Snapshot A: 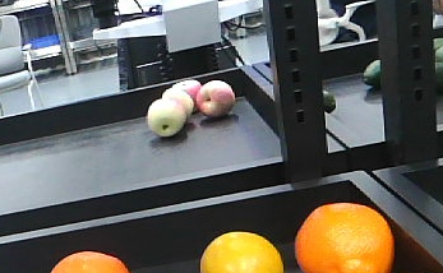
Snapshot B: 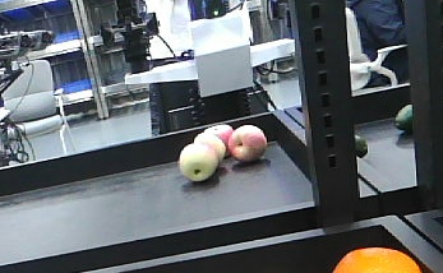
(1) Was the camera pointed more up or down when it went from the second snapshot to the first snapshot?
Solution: down
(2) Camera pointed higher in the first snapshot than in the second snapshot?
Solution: no
